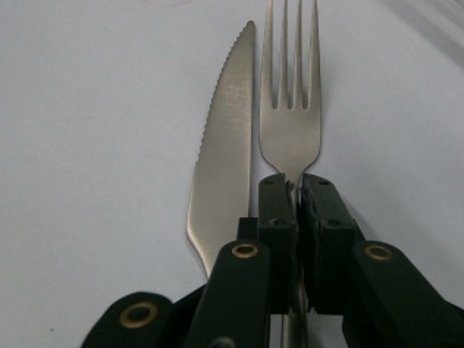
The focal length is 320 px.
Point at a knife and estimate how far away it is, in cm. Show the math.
Position in the image: (220, 179)
Endpoints: (202, 144), (250, 150)
Apparent size = sqrt((250 - 202)^2 + (150 - 144)^2) = 48 px
True size ≈ 1.8 cm
Distance = focal length * true size / apparent size = 320 * 1.8 / 48 = 12.0 cm
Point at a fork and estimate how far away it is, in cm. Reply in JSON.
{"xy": [290, 135], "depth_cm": 11.6}
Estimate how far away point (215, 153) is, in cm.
11.7
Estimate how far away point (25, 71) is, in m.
0.134
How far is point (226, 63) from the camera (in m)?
0.131
